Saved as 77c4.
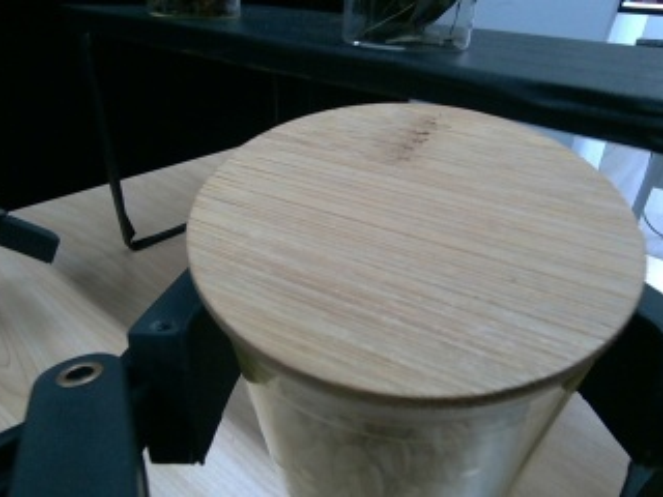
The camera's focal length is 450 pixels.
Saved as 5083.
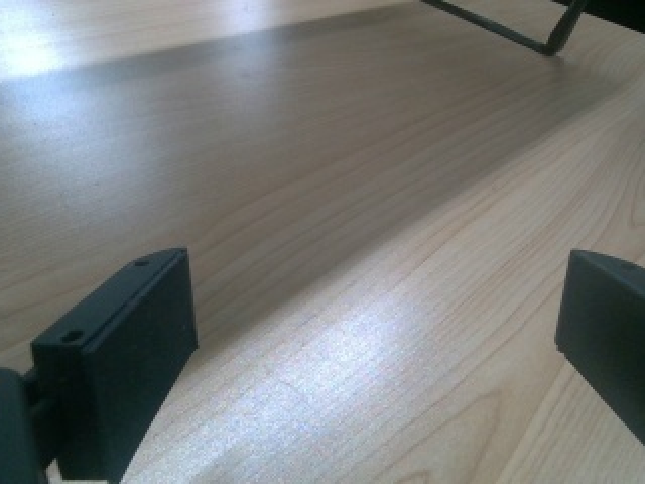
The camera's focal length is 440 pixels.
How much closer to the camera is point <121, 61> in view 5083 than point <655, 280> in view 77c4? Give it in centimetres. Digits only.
14.4
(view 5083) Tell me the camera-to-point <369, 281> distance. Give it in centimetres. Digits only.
18.0
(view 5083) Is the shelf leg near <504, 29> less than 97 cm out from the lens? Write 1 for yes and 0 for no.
1
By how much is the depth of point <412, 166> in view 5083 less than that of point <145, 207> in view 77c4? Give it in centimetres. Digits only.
31.0
